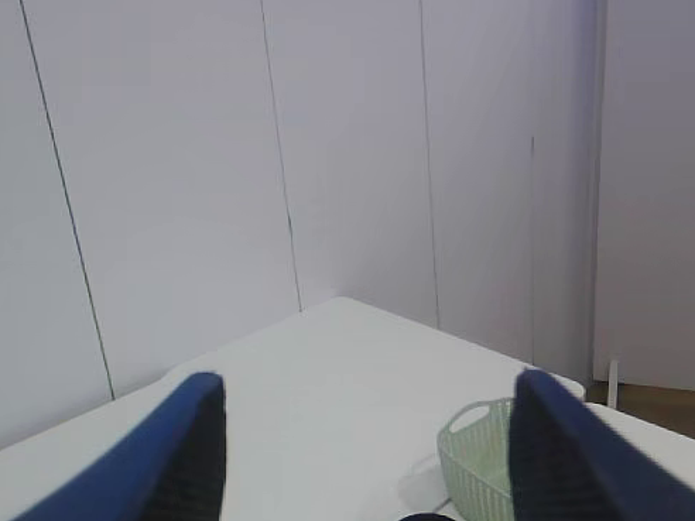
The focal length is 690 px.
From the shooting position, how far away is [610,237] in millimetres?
2042

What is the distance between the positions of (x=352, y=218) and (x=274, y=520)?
72.8 centimetres

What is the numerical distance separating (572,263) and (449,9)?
0.925m

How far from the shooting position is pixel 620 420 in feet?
3.245

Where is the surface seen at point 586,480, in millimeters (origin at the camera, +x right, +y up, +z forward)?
(29, -27, 85)

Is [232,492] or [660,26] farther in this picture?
[660,26]

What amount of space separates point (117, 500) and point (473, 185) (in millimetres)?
1659

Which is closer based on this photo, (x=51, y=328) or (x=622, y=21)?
(x=51, y=328)

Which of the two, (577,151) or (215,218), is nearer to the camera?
(215,218)

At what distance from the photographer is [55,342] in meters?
1.122

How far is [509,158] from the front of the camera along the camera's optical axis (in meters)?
1.757

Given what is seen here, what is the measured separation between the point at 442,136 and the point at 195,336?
2.352 ft

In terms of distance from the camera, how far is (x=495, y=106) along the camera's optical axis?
1672 millimetres

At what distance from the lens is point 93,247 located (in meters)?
1.122

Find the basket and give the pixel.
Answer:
(480, 475)

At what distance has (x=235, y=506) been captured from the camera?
0.896m

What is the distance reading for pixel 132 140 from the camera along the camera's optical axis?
111.9cm

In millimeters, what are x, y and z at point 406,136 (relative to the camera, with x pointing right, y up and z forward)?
(128, 271, 1505)
